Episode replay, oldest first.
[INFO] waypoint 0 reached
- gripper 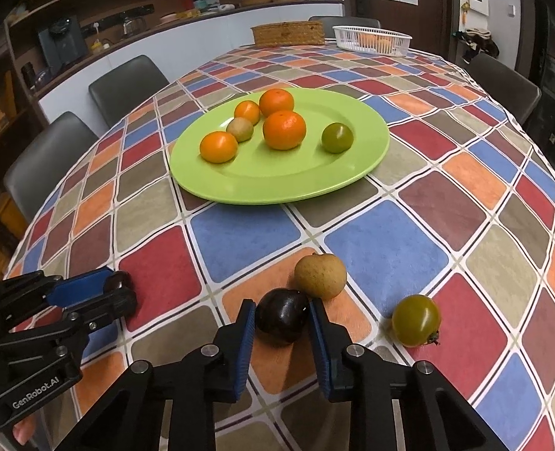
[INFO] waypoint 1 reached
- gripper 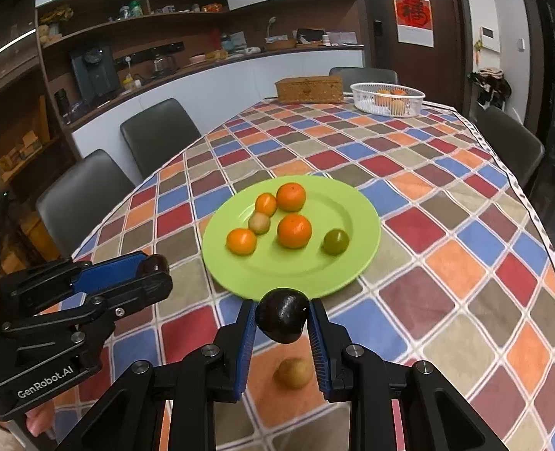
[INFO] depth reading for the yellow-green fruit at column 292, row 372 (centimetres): 15.9
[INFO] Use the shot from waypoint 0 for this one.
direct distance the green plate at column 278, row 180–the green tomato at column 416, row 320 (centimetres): 13.5
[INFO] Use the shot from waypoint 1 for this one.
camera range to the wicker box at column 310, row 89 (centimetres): 78.8
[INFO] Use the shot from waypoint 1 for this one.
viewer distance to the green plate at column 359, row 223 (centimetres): 27.7
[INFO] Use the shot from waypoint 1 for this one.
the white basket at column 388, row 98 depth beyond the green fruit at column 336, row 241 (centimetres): 33.4
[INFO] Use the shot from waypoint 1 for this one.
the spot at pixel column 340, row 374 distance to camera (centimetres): 6.6
